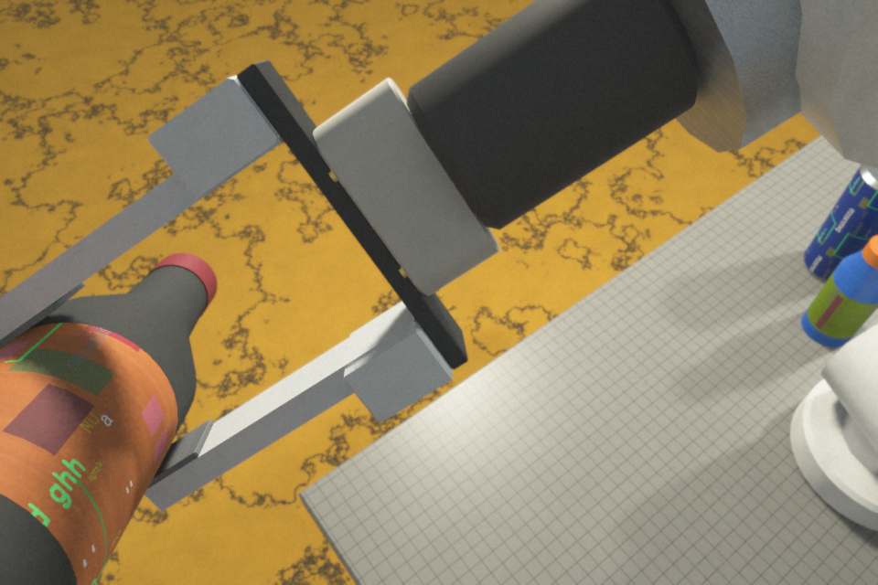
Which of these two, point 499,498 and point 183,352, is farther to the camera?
point 499,498

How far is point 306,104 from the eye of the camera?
1962 mm

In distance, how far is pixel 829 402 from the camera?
59.4cm

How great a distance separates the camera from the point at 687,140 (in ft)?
6.096

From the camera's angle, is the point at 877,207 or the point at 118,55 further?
the point at 118,55

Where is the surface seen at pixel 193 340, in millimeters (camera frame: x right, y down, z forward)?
(-529, 104, 1476)

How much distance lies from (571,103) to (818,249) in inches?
25.16

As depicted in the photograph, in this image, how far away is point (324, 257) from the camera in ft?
5.300

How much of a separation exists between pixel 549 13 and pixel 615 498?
19.24 inches

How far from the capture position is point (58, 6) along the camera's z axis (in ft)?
7.499

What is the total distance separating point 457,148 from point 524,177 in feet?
0.064

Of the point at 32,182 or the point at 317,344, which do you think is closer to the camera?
the point at 317,344

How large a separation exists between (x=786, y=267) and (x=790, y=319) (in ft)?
0.228

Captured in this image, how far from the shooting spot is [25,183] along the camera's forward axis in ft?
5.822

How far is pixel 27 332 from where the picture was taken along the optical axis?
207mm

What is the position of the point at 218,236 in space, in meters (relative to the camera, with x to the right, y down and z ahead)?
(-0.535, -0.136, 1.658)

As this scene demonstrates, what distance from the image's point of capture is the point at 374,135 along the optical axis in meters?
0.184
